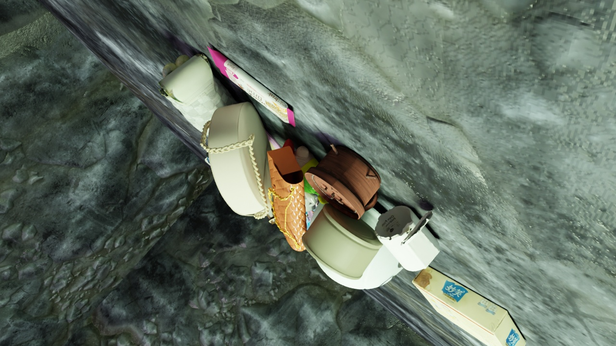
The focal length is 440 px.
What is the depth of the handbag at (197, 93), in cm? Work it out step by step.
Endpoints: (165, 66), (210, 119)
Actual size: about 14.9 cm
Apparent size = sqrt((210 - 165)^2 + (119 - 66)^2) = 70 px
Distance from the camera = focal length * actual size / apparent size = 440 * 14.9 / 70 = 93.7 cm
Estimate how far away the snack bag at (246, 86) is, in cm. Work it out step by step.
Endpoints: (210, 53), (294, 119)
Actual size: about 19.1 cm
Apparent size = sqrt((294 - 210)^2 + (119 - 53)^2) = 107 px
Distance from the camera = focal length * actual size / apparent size = 440 * 19.1 / 107 = 78.5 cm
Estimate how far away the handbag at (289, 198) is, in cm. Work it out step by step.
Endpoints: (285, 146), (292, 248)
Actual size: about 19.2 cm
Apparent size = sqrt((292 - 285)^2 + (248 - 146)^2) = 102 px
Distance from the camera = focal length * actual size / apparent size = 440 * 19.2 / 102 = 82.8 cm
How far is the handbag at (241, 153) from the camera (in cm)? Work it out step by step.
Endpoints: (221, 107), (263, 216)
Actual size: about 23.6 cm
Apparent size = sqrt((263 - 221)^2 + (216 - 107)^2) = 117 px
Distance from the camera = focal length * actual size / apparent size = 440 * 23.6 / 117 = 88.8 cm
